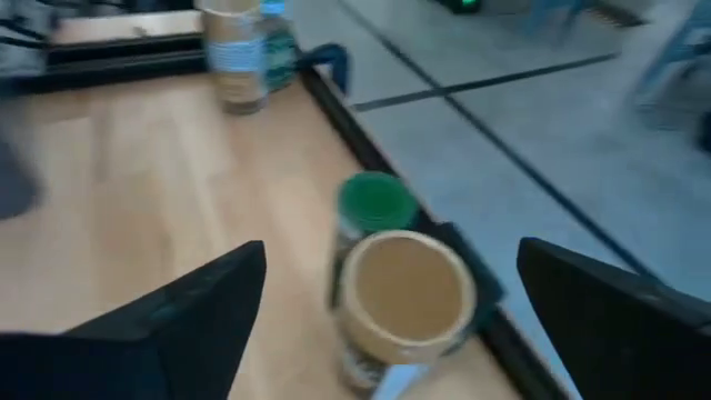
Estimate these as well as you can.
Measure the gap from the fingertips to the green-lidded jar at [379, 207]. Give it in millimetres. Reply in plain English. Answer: It's 91 mm.
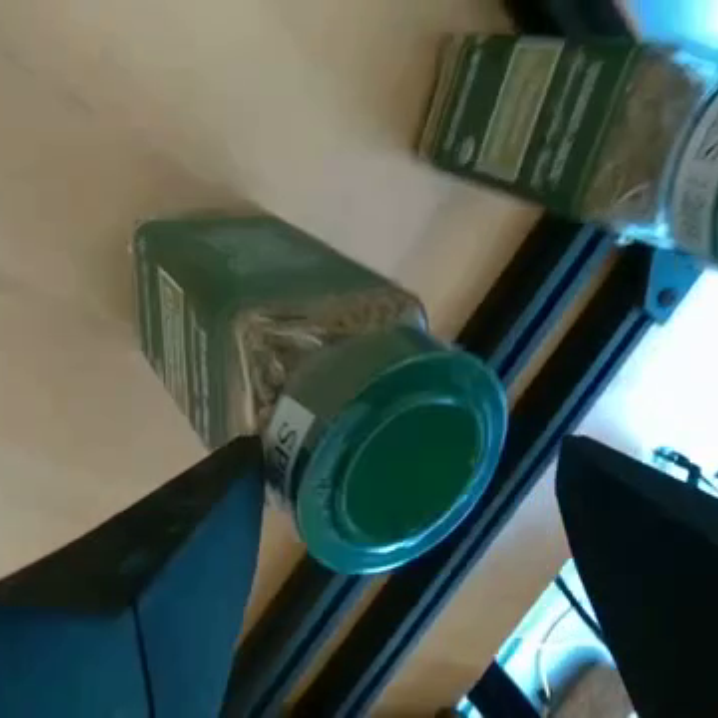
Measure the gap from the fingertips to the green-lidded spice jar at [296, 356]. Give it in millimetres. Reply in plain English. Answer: It's 29 mm.
